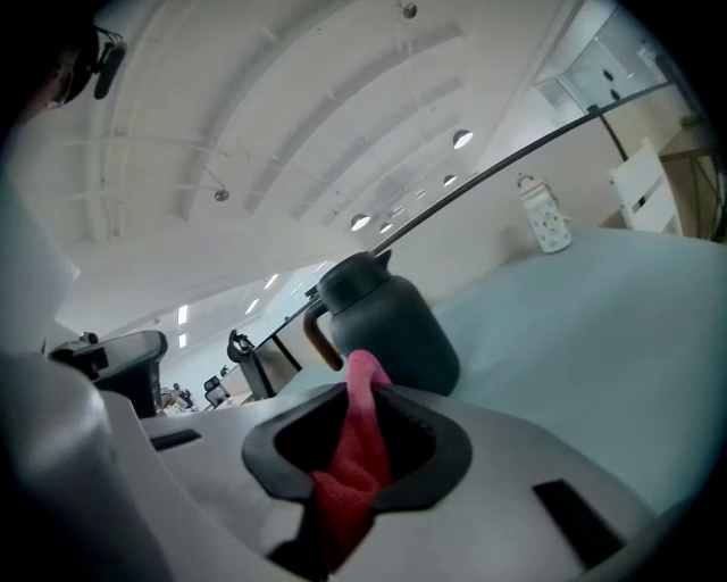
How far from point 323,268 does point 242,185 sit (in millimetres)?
3477

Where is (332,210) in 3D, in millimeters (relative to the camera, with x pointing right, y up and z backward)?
(-956, 2695, -4945)

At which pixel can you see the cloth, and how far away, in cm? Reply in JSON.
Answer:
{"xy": [361, 445], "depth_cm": 8.0}

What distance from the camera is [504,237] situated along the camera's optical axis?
0.393m

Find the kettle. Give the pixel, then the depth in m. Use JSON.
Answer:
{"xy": [381, 324], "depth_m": 0.183}

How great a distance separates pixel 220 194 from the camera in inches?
60.83

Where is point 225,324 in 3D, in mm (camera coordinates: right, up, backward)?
(-4749, -945, -4933)

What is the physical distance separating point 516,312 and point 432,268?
0.291 meters

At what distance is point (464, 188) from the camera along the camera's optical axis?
400mm

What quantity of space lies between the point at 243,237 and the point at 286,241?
1083mm

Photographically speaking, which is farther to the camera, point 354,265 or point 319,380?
point 319,380

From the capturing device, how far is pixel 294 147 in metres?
2.361

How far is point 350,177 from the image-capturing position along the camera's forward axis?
4.013 m

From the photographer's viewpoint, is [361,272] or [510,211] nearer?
[361,272]

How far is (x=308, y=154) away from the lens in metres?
2.736

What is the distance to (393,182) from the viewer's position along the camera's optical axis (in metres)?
5.024

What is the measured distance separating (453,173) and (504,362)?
6704mm

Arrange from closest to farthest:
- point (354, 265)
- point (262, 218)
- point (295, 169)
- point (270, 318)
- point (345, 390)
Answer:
point (345, 390) < point (354, 265) < point (295, 169) < point (262, 218) < point (270, 318)

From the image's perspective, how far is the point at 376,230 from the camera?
6237 millimetres
